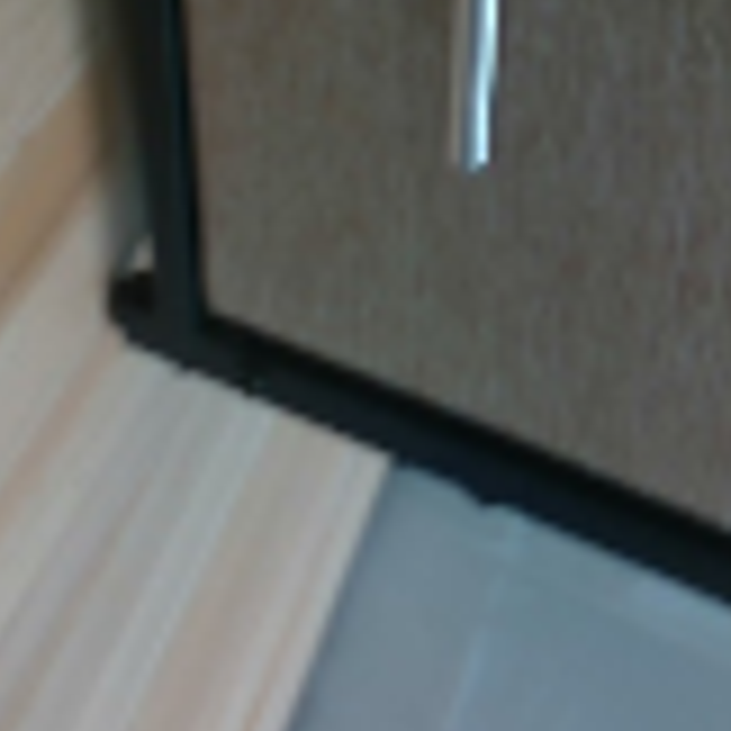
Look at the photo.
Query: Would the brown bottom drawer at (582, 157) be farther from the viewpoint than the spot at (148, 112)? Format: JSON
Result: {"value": false}
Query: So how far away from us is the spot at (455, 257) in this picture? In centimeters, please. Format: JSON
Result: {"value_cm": 32.0}
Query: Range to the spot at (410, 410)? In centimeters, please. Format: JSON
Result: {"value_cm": 36.1}
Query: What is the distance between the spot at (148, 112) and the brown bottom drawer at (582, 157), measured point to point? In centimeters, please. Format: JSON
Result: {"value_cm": 13.5}
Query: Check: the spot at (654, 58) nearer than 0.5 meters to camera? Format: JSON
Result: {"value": true}
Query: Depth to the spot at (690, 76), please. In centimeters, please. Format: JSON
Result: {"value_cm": 26.6}
